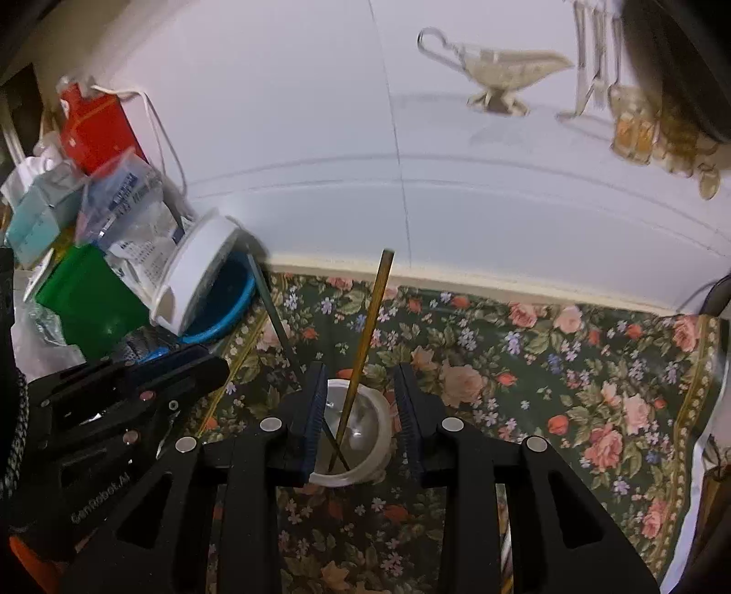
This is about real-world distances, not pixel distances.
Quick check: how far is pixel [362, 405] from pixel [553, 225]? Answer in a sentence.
The segment joining pixel [362, 405] and pixel [553, 225] has a length of 27 cm.
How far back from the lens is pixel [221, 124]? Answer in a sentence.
In this image, the depth of pixel [221, 124] is roughly 27 cm.
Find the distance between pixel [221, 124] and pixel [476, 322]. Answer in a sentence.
The direct distance between pixel [221, 124] and pixel [476, 322] works out to 41 cm.
